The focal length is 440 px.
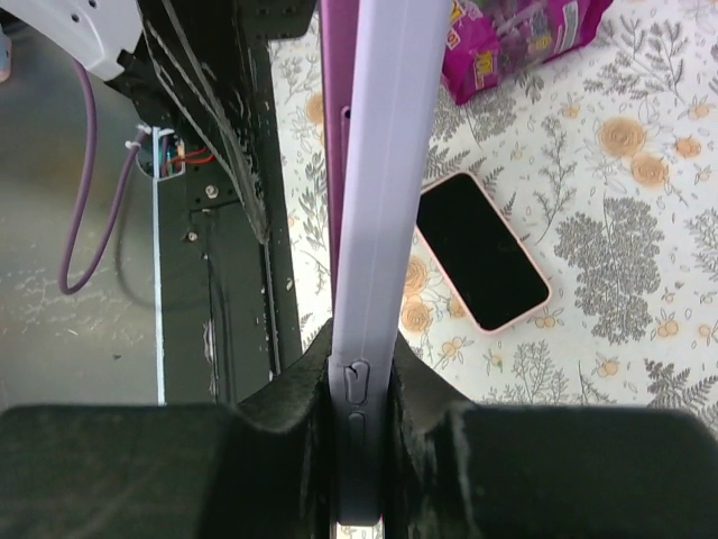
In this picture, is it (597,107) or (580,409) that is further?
(597,107)

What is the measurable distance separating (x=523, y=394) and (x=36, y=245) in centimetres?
58.3

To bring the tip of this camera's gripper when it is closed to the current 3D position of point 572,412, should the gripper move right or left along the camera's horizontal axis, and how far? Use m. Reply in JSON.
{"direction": "right", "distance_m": 0.018}

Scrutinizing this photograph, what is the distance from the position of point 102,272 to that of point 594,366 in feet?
1.71

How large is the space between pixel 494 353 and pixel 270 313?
221mm

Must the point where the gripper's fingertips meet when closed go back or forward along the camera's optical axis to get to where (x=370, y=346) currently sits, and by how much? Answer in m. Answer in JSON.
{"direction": "back", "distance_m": 0.067}

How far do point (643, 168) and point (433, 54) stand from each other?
0.42 metres

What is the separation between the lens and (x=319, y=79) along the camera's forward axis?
1.635 ft

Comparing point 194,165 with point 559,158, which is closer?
point 559,158

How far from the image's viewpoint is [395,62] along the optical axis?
2.32 inches

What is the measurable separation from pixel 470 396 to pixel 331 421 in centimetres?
32.7

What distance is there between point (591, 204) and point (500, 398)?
19.4 cm

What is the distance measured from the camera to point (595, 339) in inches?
14.76

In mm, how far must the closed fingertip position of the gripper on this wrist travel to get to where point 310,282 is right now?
301

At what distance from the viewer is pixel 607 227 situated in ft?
1.29

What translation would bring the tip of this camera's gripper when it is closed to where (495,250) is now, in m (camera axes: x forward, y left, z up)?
(0.250, -0.121, 0.040)

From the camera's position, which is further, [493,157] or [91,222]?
[91,222]

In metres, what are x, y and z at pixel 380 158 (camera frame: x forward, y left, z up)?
(0.064, -0.003, 0.017)

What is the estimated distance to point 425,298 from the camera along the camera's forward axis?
416 mm

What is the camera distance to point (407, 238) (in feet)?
0.24

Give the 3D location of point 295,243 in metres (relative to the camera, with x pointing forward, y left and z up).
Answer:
(0.459, 0.071, 0.032)

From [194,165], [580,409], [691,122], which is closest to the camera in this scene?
[580,409]

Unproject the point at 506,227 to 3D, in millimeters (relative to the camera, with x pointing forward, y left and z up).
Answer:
(402, -131, 43)

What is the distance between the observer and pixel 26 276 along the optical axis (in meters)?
0.53

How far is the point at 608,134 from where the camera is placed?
0.41m

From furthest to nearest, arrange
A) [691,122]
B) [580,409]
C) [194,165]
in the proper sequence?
[194,165]
[691,122]
[580,409]

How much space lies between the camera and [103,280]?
0.50m
